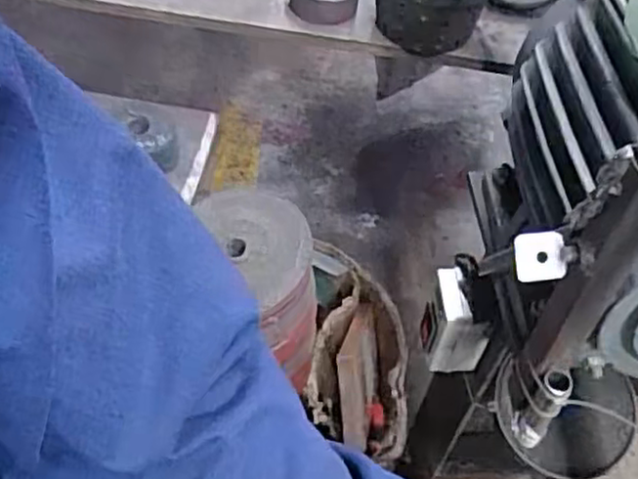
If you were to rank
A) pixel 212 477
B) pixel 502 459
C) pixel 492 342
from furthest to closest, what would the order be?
pixel 502 459 → pixel 492 342 → pixel 212 477

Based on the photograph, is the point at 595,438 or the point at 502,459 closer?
the point at 595,438

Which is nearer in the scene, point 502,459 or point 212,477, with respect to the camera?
point 212,477

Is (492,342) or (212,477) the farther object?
(492,342)

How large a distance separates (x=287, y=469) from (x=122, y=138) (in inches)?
6.82

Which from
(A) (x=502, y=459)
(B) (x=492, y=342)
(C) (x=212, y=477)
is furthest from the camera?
(A) (x=502, y=459)

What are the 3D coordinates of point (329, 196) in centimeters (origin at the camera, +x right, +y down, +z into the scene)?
(3.0, -10.5, 165.9)

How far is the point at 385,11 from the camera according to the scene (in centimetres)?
88.4

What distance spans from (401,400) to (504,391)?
0.293m

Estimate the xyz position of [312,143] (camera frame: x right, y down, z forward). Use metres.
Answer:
(-0.013, -0.244, 1.728)

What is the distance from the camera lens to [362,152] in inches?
66.82

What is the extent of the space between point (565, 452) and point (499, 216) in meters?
0.247

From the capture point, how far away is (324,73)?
75.98 inches

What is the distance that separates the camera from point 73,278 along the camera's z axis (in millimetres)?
268

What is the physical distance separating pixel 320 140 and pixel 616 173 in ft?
4.645

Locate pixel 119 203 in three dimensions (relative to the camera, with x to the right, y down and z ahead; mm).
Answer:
(-84, -16, 301)

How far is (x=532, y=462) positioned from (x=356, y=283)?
42.6cm

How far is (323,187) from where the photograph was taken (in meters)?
1.670

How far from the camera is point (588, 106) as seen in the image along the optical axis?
0.459m

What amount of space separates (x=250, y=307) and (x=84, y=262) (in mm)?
88

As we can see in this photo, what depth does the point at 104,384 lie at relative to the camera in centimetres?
29.2

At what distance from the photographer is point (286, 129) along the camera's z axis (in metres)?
1.776

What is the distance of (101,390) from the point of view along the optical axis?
0.292m
